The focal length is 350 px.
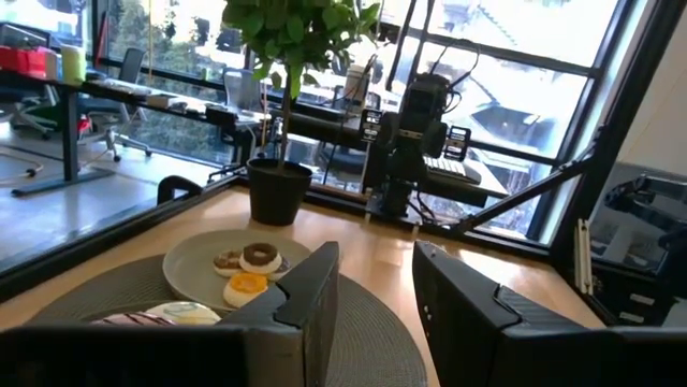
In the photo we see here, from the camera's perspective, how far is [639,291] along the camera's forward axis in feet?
2.35

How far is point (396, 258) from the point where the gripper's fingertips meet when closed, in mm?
509

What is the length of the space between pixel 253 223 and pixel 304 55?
295mm

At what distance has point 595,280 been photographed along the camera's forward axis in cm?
72.6

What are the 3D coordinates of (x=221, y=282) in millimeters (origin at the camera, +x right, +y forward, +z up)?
(-151, 419, -102)

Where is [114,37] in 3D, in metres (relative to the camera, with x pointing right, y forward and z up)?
(-2.266, 3.352, 1.562)

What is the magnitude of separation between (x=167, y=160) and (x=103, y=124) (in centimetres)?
66.3

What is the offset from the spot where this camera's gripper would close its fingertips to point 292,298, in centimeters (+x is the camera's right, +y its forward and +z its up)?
(-2.1, -4.2, -0.1)

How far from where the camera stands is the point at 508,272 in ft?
2.13

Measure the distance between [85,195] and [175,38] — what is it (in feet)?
5.55

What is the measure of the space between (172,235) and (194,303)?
0.701 feet

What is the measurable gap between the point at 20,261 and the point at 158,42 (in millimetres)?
3659

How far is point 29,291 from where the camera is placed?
34.0cm

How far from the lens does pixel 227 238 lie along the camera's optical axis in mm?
504

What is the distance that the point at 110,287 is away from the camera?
0.37m

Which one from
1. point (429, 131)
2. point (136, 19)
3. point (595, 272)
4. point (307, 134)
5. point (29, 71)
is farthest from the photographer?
point (136, 19)

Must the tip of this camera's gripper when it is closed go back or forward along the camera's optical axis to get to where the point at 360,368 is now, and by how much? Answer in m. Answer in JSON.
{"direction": "forward", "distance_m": 0.230}

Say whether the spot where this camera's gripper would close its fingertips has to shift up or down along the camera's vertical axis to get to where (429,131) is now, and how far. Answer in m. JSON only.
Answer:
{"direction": "up", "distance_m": 0.125}

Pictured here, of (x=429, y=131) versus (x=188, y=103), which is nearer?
(x=429, y=131)

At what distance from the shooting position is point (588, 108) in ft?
9.45

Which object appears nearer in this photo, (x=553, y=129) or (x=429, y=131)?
(x=429, y=131)

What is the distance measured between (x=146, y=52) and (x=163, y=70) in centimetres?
23.3

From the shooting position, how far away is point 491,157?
3124 mm

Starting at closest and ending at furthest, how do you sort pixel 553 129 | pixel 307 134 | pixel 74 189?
1. pixel 307 134
2. pixel 74 189
3. pixel 553 129

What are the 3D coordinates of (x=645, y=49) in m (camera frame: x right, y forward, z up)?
(0.541, 0.622, 0.266)

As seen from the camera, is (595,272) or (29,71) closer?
(595,272)

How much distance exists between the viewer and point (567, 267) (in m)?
0.71
